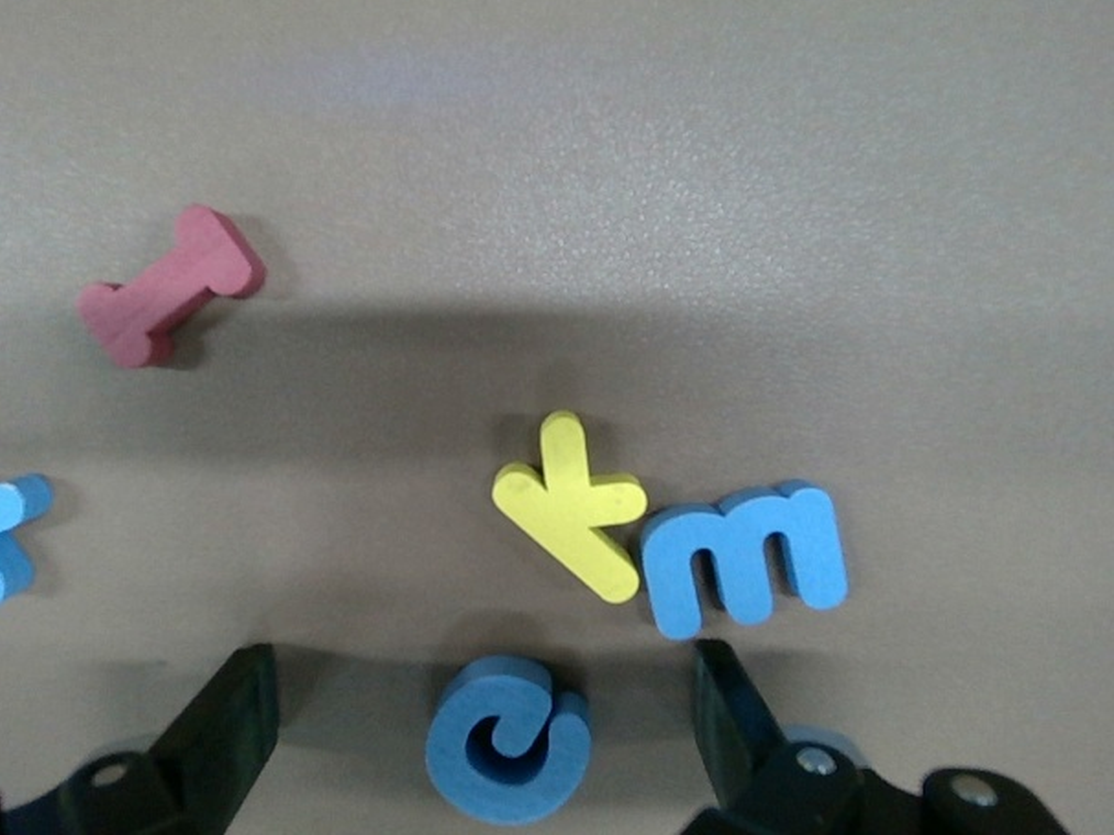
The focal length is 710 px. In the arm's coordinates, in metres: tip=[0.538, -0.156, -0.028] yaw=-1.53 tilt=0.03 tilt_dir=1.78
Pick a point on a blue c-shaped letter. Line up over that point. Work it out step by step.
Blue c-shaped letter: pixel (509, 747)
Going straight down, the gripper lands at: (484, 655)
Offset right in the picture ≈ 0.007 m
Offset up in the picture ≈ -0.003 m
Picture right, in the arm's axes = (cos(yaw), sin(yaw)) = (cos(-1.53), sin(-1.53)) = (0.041, -0.999)
Picture up, in the arm's axes = (-sin(yaw), cos(yaw)) = (0.999, 0.041)
Move = offset right × picture right + offset up × picture up = 0.007 × (0.041, -0.999) + (-0.003) × (0.999, 0.041) = (-0.003, -0.007) m
Target = tip + move = (0.538, -0.156) + (-0.003, -0.007) = (0.535, -0.163) m
Length of the move = √((-0.003)² + (-0.007)²) = 0.008 m
Already lined up (within 0.02 m)? 0.008 < 0.02, so yes
